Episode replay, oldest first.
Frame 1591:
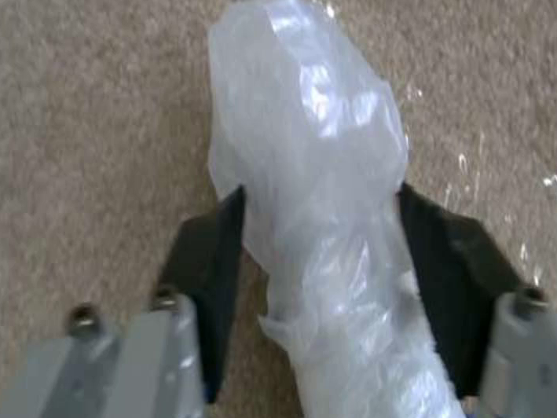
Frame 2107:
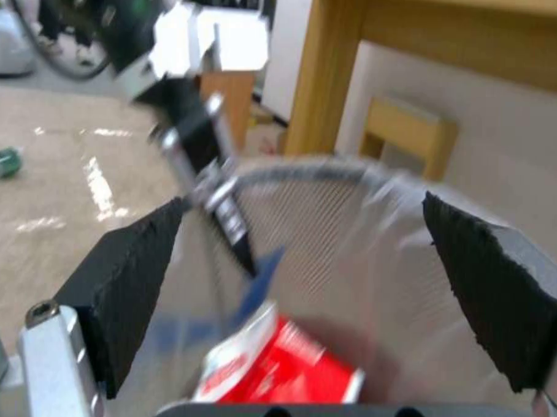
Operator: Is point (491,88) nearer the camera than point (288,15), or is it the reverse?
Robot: point (491,88)
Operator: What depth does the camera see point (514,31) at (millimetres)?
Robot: 1095
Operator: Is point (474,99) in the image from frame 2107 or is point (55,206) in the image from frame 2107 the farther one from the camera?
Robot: point (474,99) in the image from frame 2107
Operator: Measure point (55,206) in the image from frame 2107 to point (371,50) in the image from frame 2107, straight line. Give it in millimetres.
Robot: 1514
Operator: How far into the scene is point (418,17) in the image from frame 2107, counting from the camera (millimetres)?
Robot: 1353
